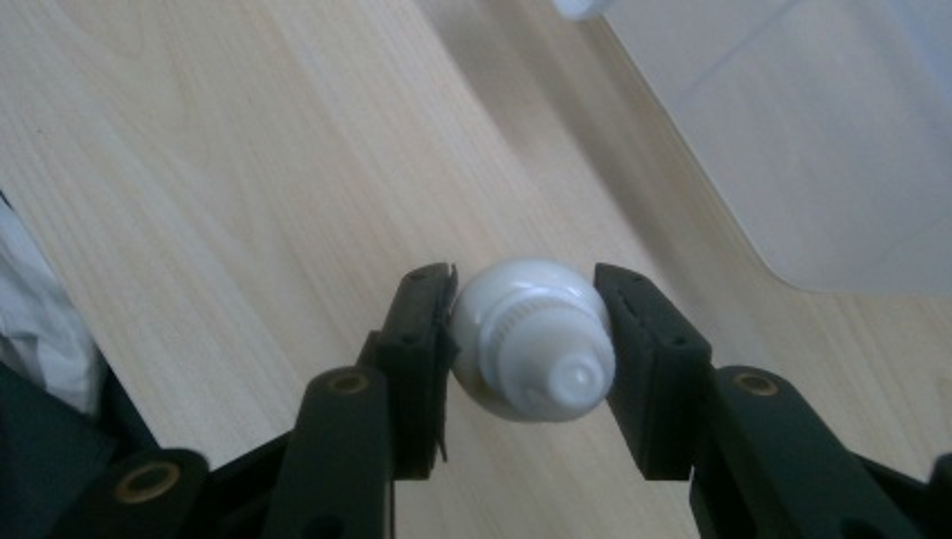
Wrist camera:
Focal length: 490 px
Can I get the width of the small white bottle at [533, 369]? The span of the small white bottle at [533, 369] from edge to edge is 27 millimetres.
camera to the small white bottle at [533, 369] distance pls Seen from the camera, the small white bottle at [533, 369] lies at a depth of 73 millimetres.
